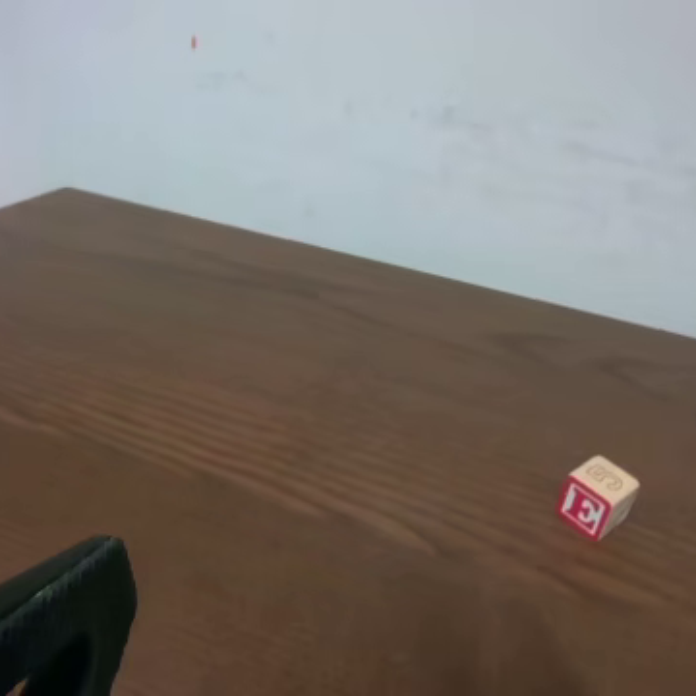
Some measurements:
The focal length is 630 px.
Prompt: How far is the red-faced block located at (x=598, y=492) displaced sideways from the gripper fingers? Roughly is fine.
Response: I'd say 10 cm to the right.

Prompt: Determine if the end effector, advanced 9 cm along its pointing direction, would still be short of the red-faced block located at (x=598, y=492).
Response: yes

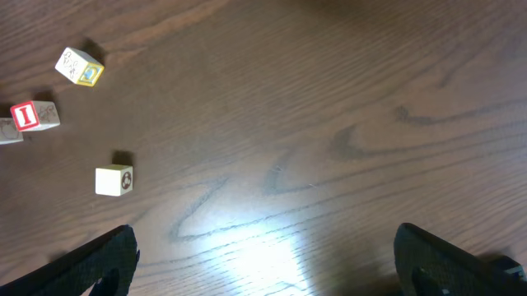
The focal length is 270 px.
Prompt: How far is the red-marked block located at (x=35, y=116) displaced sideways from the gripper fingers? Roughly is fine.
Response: I'd say 26 cm to the left.

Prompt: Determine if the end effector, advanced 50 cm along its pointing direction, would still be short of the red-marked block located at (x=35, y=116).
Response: no

